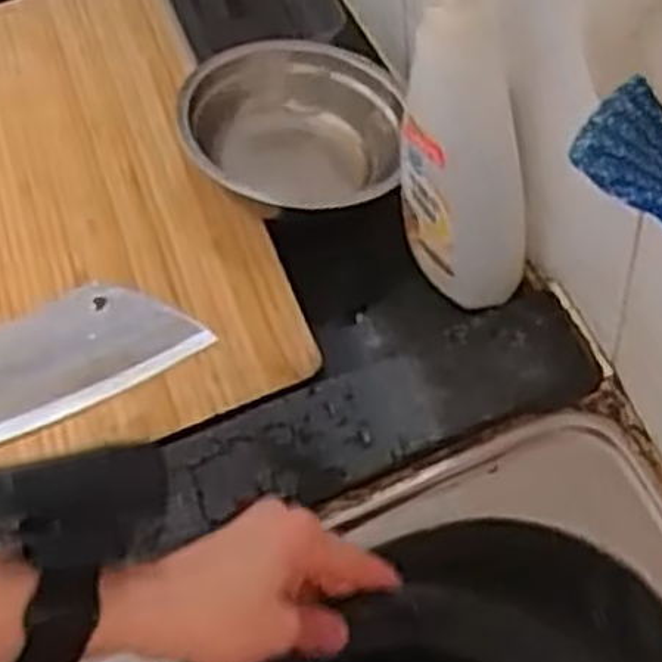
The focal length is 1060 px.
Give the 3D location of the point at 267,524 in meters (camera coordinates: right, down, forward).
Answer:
(-0.026, 0.082, 0.491)

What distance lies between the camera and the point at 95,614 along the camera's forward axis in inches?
17.92

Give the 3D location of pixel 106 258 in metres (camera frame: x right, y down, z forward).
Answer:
(-0.156, -0.053, 0.771)

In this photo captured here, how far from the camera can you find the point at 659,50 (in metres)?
0.34

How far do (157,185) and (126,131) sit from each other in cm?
6.0

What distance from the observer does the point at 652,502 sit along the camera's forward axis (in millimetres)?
624

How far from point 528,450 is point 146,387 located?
0.24m

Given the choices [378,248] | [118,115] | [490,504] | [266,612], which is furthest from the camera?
[118,115]

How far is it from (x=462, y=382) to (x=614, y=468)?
105mm

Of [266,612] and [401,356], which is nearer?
[266,612]

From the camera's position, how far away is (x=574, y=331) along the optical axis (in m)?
0.66

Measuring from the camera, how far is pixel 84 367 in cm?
69.5

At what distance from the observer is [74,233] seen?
77.9 cm

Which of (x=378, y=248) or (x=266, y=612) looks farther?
(x=378, y=248)

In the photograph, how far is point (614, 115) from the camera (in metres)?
0.33

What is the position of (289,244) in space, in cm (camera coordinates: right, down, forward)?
(-2.8, -6.2, 74.9)

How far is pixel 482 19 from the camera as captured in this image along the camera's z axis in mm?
579

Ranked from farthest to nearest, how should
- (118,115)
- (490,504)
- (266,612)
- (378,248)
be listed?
(118,115)
(378,248)
(490,504)
(266,612)

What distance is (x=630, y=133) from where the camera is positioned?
32.8 centimetres

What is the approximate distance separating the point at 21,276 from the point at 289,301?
0.20 meters
